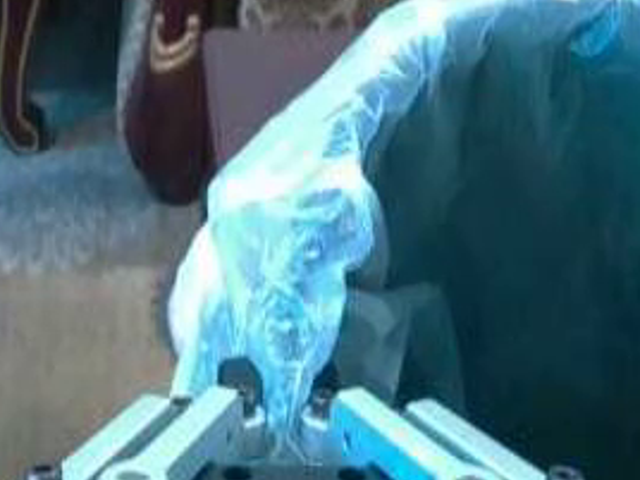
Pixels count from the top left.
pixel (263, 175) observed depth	20cm
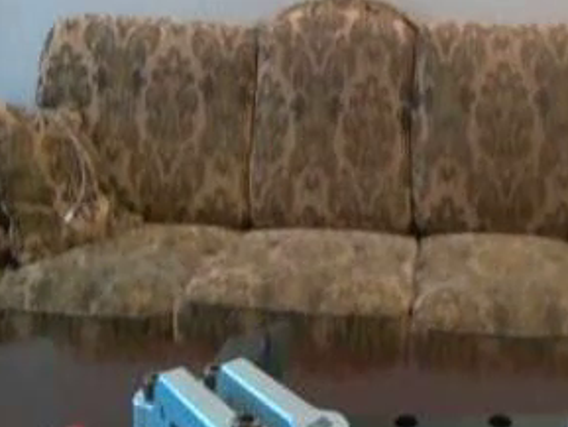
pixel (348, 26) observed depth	213cm
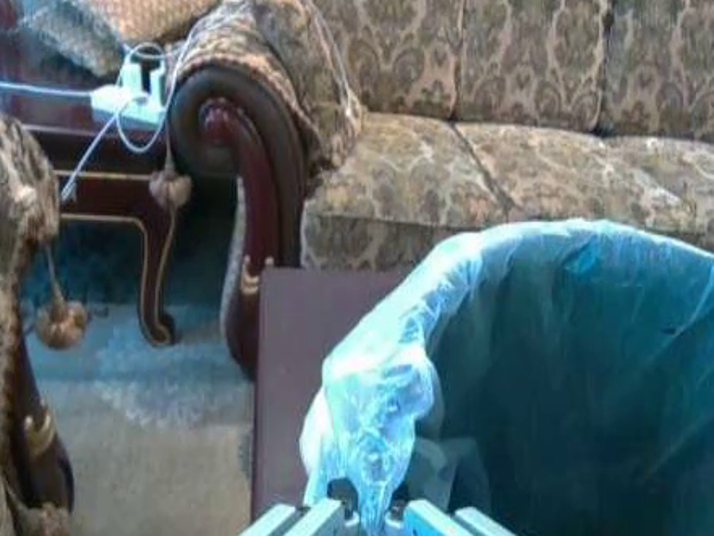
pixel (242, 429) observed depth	136cm
